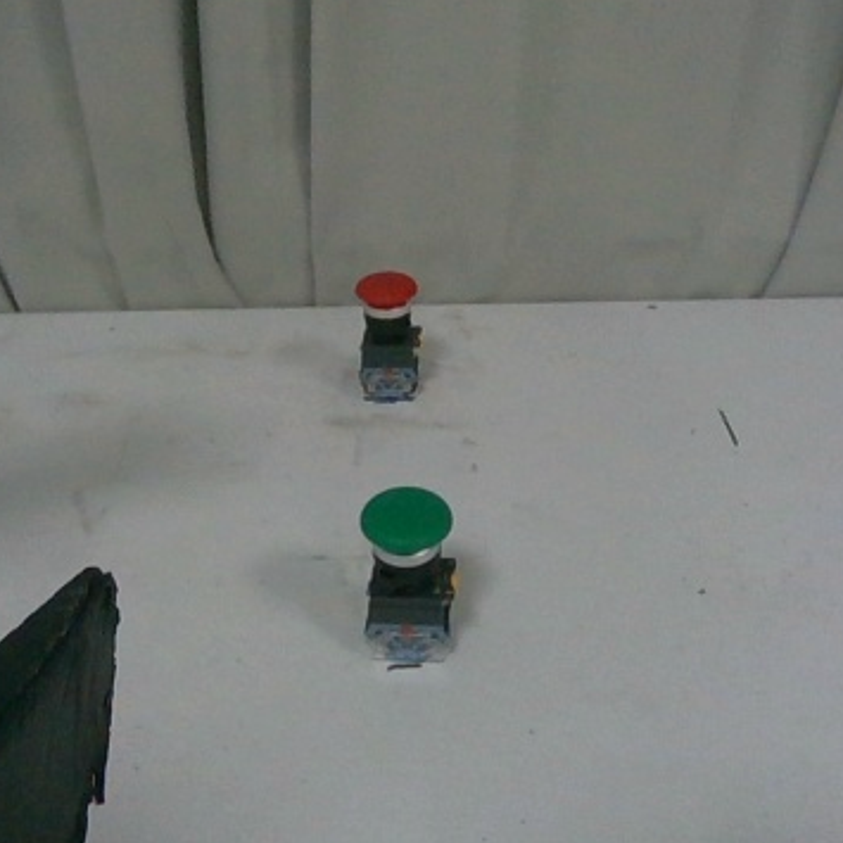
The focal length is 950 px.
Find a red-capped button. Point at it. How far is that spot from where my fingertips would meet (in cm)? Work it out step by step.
Where the fingertips would meet: at (463, 572), depth ≈ 10.0 cm
Red-capped button: at (383, 290), depth ≈ 56.8 cm
Forward = object depth − fingertip depth = 56.8 − 10.0 = 46.8 cm
Right of the fingertips ≈ -1.1 cm
Down from the fingertips ≈ -6.4 cm
Total distance = √(forward² + right² + down²) = √(46.8² + (-1.1)² + (-6.4)²) = 47.2 cm
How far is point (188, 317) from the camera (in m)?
0.699
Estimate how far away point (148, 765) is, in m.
0.378
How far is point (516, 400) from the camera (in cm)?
59.4
